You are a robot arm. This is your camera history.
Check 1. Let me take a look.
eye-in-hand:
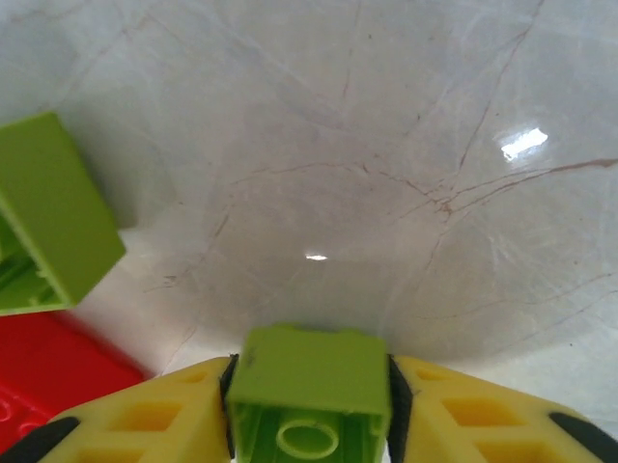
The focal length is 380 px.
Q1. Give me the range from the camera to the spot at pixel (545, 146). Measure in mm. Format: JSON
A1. {"value_mm": 66}

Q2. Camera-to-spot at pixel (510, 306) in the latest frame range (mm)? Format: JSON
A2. {"value_mm": 83}

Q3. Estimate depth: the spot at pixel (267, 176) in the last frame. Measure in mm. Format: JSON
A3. {"value_mm": 75}

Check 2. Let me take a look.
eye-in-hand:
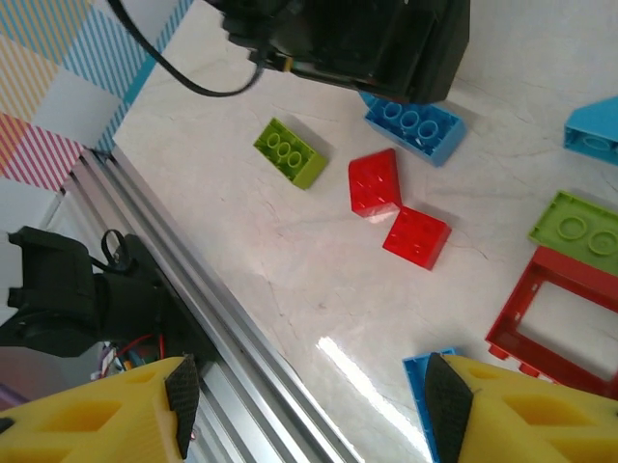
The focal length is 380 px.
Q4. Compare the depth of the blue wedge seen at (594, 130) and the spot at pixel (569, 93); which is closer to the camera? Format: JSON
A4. {"value": "blue wedge seen at (594, 130)"}

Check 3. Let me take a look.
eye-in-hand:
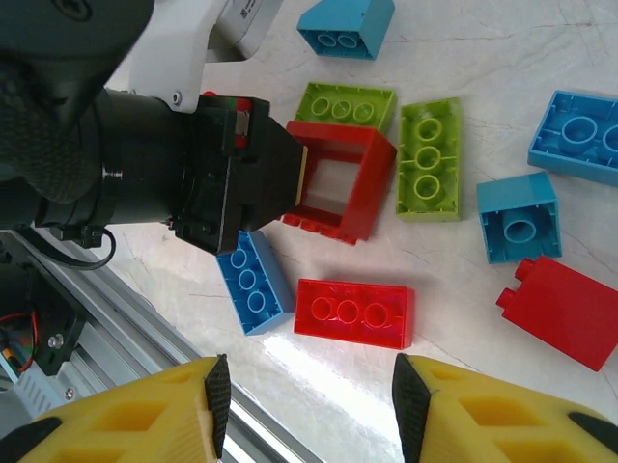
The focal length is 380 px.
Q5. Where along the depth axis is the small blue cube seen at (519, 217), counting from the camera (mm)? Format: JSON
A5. {"value_mm": 172}

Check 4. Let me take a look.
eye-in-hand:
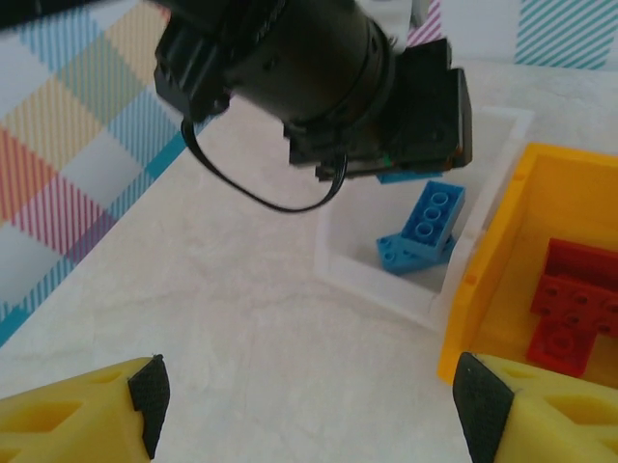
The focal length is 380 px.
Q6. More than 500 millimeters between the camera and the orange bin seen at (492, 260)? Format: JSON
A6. {"value": false}

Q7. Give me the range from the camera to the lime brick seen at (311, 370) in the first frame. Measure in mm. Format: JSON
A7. {"value_mm": 79}

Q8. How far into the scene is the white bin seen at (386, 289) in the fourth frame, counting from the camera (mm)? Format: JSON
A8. {"value_mm": 295}

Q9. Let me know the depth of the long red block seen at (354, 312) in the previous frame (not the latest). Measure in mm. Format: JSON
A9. {"value_mm": 206}

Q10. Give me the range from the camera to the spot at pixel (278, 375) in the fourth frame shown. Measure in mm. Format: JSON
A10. {"value_mm": 328}

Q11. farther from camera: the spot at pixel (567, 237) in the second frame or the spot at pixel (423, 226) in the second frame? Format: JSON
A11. {"value": "spot at pixel (423, 226) in the second frame"}

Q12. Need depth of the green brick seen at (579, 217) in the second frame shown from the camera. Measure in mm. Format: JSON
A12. {"value_mm": 205}

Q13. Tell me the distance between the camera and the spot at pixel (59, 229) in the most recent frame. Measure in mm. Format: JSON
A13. {"value_mm": 528}

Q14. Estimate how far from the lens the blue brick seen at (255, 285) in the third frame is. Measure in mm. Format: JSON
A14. {"value_mm": 237}

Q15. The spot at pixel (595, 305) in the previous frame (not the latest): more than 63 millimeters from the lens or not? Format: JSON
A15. {"value": true}

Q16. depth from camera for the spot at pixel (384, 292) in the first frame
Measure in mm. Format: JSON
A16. {"value_mm": 86}

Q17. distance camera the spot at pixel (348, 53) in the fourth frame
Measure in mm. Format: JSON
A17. {"value_mm": 137}

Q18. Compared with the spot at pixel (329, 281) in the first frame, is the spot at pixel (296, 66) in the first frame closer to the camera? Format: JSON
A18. {"value": true}

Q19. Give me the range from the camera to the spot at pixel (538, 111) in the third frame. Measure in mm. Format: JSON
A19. {"value_mm": 199}

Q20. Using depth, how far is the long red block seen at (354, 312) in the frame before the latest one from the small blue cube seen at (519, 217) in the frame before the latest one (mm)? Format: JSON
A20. {"value_mm": 93}

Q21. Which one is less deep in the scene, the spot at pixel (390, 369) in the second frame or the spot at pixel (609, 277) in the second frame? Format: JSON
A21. {"value": "spot at pixel (609, 277) in the second frame"}

